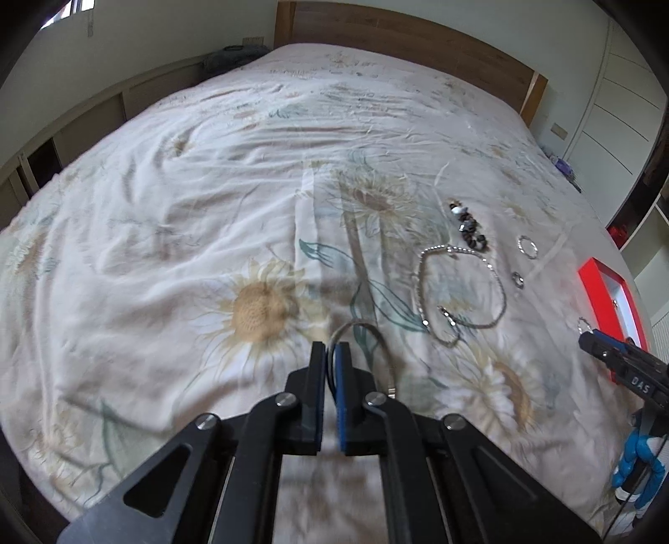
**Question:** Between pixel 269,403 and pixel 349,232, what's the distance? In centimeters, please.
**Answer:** Best guess: 17.1 centimeters.

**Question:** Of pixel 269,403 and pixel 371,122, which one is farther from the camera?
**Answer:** Farther: pixel 371,122

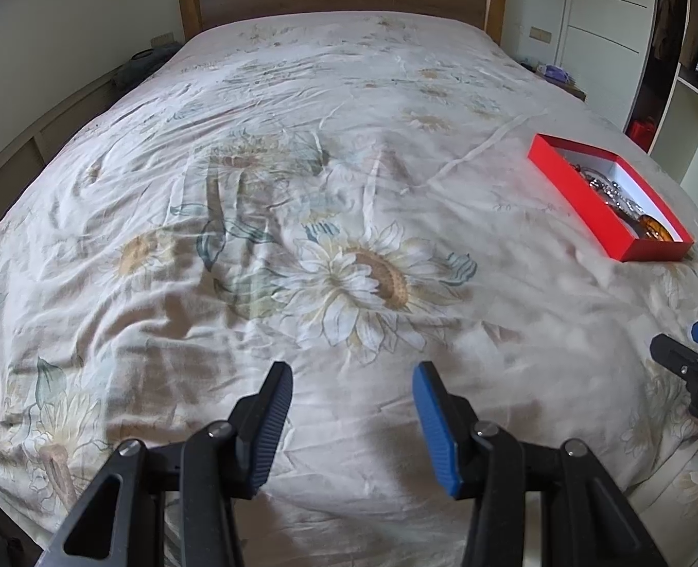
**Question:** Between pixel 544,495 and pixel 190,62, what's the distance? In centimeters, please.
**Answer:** Best guess: 150.7 centimeters.

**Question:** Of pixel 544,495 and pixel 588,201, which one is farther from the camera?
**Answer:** Farther: pixel 588,201

